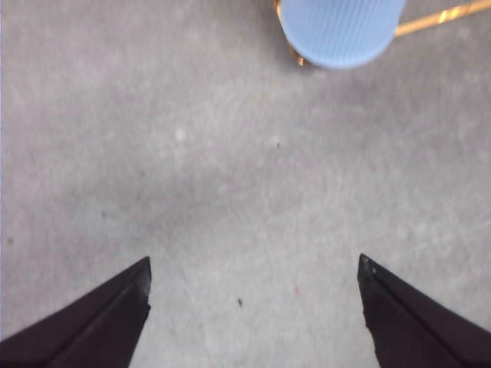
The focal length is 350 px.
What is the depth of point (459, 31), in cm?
29.7
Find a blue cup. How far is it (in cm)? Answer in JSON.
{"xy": [336, 34], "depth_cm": 21.6}
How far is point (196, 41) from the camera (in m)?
0.30
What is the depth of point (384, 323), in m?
0.10
